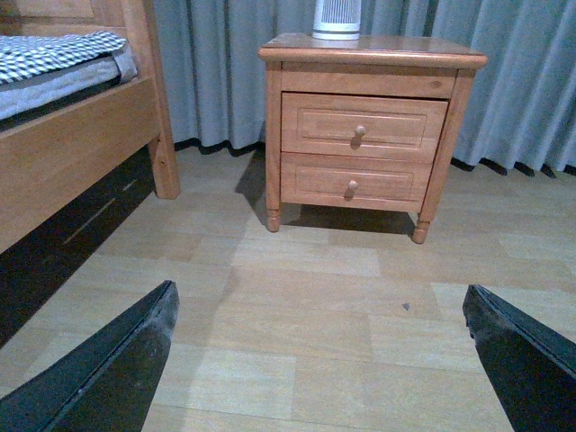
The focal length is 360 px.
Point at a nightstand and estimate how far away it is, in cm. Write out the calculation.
Location: (364, 112)
Edge pixels: (267, 128), (454, 143)
Span in pixels = sqrt((454 - 267)**2 + (143 - 128)**2) = 188 px
Real span ~ 43.0 cm
Distance = focal length * real span / span in pixels = 360 * 43.0 / 188 = 82.3 cm
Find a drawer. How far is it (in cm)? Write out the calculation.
Location: (384, 128)
Edge pixels: (282, 122), (440, 131)
Span in pixels = sqrt((440 - 282)**2 + (131 - 122)**2) = 158 px
Real span ~ 36.0 cm
Distance = focal length * real span / span in pixels = 360 * 36.0 / 158 = 82.0 cm
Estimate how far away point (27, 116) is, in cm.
59.7
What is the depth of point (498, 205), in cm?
117.7
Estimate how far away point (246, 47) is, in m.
1.186
